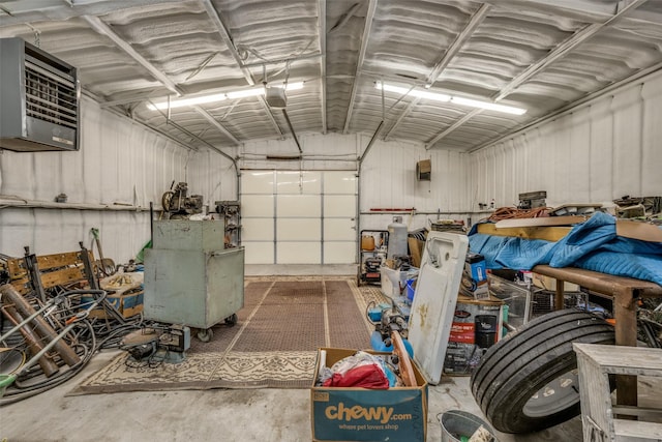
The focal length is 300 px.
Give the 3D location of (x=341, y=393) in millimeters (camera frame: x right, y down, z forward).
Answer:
(60, 953, 1679)

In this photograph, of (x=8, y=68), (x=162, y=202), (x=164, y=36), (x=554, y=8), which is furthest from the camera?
(x=162, y=202)

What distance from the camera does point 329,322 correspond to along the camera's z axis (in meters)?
4.12

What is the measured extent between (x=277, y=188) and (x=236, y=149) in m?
1.60

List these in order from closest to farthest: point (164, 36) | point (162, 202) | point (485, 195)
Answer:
point (164, 36) → point (162, 202) → point (485, 195)

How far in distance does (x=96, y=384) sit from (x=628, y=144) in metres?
6.55

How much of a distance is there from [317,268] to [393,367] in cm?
603

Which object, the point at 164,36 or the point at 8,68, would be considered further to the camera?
the point at 164,36

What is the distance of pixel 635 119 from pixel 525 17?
7.48 ft

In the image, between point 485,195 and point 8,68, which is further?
point 485,195

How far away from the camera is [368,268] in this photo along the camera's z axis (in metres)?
6.38

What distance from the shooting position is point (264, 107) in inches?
248

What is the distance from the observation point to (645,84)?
380 centimetres

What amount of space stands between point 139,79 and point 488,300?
5167mm

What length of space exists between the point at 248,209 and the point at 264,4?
18.7 ft

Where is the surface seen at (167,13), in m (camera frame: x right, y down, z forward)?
(-1.65, -2.08, 3.06)

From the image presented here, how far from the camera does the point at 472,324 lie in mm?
2676

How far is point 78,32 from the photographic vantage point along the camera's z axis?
3.11 m

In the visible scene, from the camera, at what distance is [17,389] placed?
8.10 ft

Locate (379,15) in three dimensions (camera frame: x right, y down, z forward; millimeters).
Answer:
(540, -2309, 3412)

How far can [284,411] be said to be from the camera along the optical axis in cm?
224

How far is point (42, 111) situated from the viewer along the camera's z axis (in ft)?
7.91

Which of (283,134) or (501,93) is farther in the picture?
(283,134)
